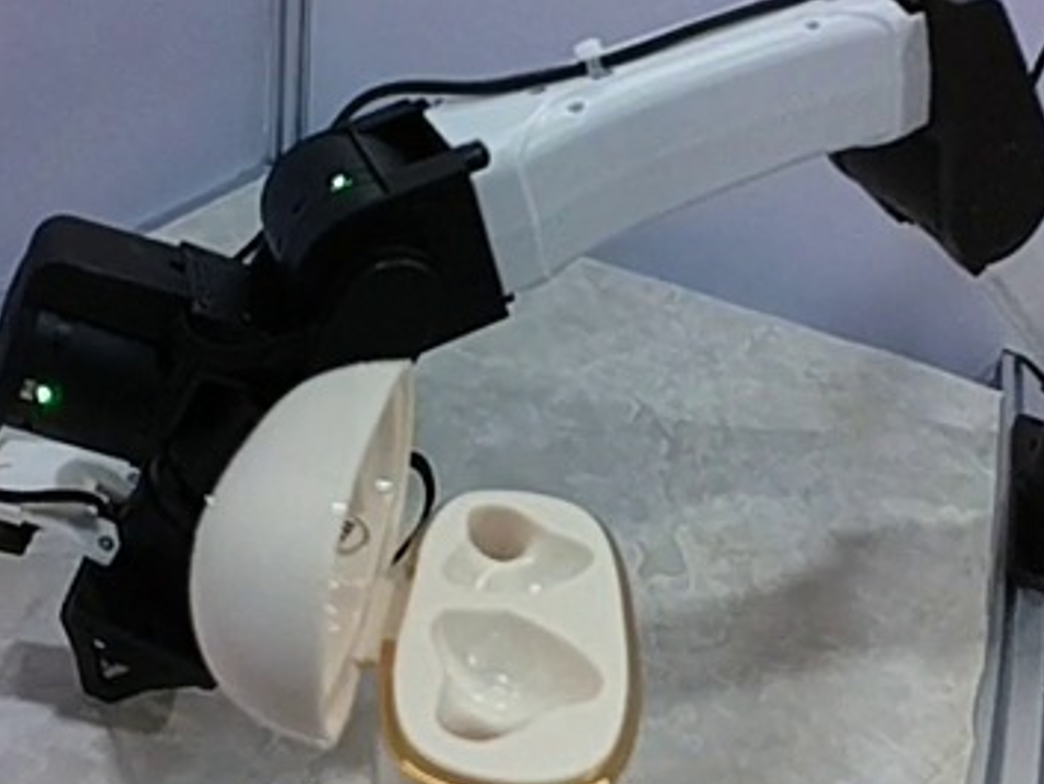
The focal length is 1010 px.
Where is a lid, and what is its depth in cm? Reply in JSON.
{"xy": [294, 551], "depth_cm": 8.3}
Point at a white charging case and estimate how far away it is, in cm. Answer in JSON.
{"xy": [498, 634], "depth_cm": 8.5}
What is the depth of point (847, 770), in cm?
42.5
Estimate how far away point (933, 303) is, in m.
0.808
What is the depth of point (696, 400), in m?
0.693
